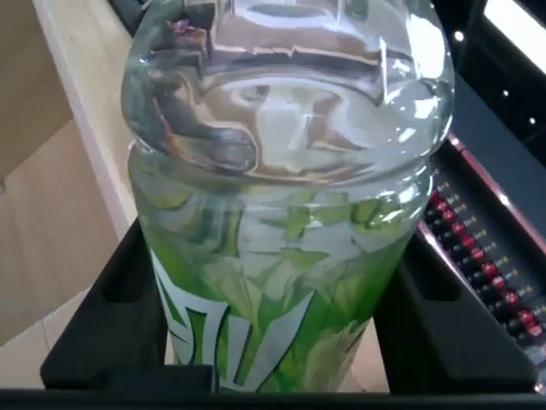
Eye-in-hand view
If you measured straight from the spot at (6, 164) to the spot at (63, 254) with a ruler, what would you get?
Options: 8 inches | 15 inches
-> 15 inches
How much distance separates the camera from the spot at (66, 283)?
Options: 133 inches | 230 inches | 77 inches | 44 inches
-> 44 inches
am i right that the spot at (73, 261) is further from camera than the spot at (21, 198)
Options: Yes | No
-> No
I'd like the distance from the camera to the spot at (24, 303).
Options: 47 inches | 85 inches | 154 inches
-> 47 inches
